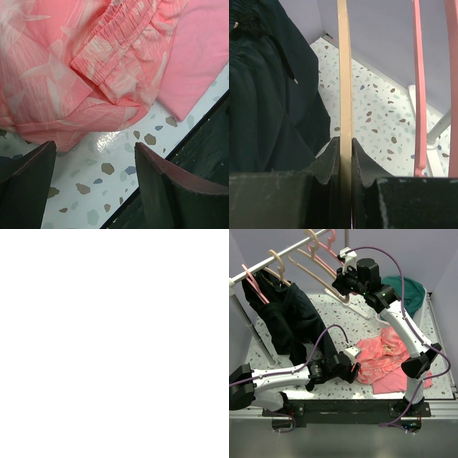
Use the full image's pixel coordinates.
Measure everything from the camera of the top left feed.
what depth is point (138,15) at
Reply in plain English.
=> Point (138,15) sits about 22.7 cm away.
Assess if point (153,93) is at a larger distance from the camera than the shorts at (52,68).
=> yep
From the camera, how far is point (212,120)? Reply in plain English.
=> It's about 29.6 cm away.
So how far away from us is point (28,41) in this picture? Reply in plain English.
=> Somewhere near 16.4 cm.
In this photo, does point (81,71) lie less than 10 cm from the point the shot was taken from?
=> nope
Could you estimate how far point (9,124) is from the camera? Reply in plain English.
=> That's 20.9 cm.
what is distance of point (14,8) to the camera
Reply in plain English.
=> I'd say 15.9 cm.
Work out how far point (9,124) is from the shorts at (52,68). Reply in plain English.
=> roughly 8.8 cm
